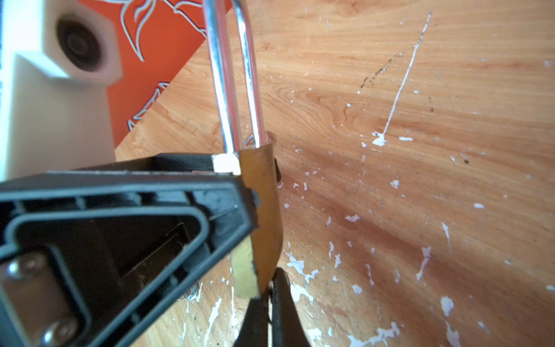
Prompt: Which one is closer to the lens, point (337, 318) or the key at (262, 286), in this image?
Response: The key at (262, 286).

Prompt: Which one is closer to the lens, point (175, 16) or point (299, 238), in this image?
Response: Point (299, 238).

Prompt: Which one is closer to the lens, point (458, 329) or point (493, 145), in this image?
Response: Point (458, 329).

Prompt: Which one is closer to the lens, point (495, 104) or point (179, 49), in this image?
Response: Point (495, 104).

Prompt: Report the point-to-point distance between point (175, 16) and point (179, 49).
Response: 74 mm.

